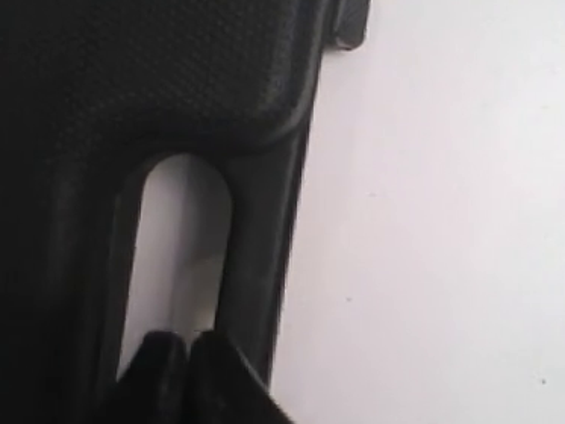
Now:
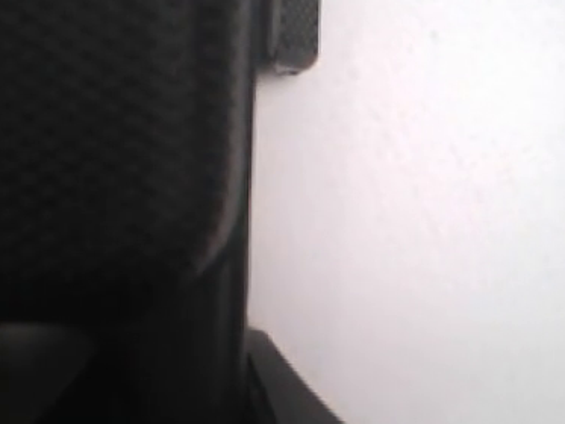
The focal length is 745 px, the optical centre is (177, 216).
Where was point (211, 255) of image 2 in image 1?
moved
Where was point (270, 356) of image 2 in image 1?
on the gripper
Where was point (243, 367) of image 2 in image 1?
on the gripper
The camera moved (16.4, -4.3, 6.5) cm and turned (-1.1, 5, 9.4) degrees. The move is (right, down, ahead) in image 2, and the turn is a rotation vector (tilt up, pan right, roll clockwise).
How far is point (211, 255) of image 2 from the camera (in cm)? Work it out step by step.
Match in image 1: it moved, so can't triangulate
Depth ≈ 7.5 cm
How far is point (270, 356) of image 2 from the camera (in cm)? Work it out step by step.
Match in image 1: it moves with the camera, so can't triangulate
Depth ≈ 10.7 cm
